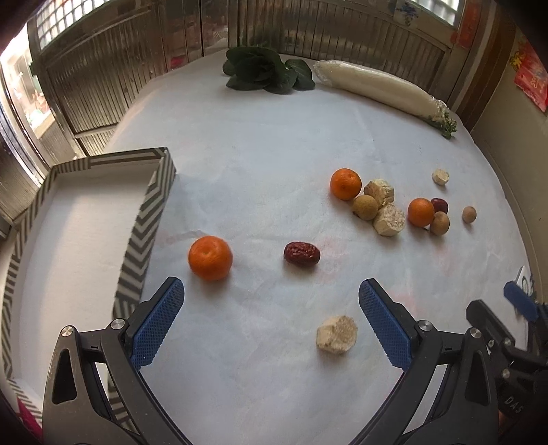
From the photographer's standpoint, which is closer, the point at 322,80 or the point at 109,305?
the point at 109,305

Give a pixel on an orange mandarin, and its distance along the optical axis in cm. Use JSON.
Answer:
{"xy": [210, 258], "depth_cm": 14.0}

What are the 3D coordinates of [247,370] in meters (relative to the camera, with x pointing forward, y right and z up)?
(0.125, -0.017, -0.106)

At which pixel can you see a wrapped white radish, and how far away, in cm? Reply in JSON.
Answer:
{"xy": [380, 89], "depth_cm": 31.1}

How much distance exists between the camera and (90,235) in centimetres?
16.4

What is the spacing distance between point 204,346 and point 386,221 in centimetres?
18.7

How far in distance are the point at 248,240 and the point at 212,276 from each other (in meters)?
0.047

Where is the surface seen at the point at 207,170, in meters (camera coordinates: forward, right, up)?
(0.216, -0.069, 0.057)

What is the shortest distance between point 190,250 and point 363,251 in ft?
0.481

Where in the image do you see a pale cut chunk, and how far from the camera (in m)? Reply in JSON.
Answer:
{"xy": [337, 333], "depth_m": 0.126}

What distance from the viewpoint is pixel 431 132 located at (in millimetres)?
315

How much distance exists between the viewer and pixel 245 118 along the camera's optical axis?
269 millimetres

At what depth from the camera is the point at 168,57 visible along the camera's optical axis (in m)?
0.423

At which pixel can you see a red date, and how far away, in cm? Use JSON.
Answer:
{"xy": [302, 253], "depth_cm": 16.0}

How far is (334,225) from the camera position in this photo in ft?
0.626

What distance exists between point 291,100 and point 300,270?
0.278 m

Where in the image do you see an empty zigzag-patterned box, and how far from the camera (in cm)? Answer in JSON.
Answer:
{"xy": [144, 219], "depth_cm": 14.9}

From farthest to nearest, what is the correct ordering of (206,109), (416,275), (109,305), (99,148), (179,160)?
(99,148) → (206,109) → (179,160) → (416,275) → (109,305)

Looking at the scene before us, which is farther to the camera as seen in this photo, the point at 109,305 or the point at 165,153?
the point at 165,153

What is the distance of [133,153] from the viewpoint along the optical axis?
7.32 inches

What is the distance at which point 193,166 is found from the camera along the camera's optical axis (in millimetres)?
218

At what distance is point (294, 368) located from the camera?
0.128 metres
